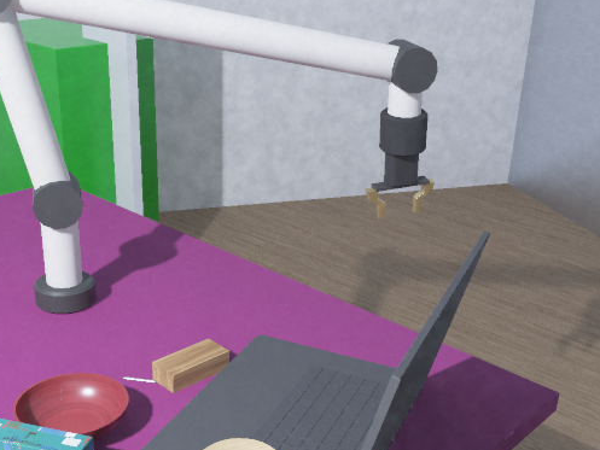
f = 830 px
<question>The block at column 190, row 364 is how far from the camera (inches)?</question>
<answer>roughly 40.4 inches</answer>
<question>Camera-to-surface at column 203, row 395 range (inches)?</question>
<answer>roughly 39.0 inches</answer>
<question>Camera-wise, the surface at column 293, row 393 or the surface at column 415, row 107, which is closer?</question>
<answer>the surface at column 293, row 393</answer>
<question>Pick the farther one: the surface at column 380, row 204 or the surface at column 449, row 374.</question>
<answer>the surface at column 380, row 204</answer>
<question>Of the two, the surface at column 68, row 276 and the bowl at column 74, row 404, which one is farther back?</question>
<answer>the surface at column 68, row 276</answer>
